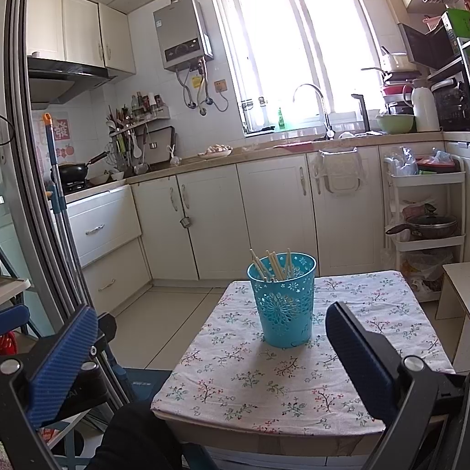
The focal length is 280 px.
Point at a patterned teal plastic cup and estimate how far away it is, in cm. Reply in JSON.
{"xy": [282, 299], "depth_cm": 46.9}
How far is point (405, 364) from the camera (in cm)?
6.5
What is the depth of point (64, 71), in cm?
130.8
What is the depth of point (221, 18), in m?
1.678
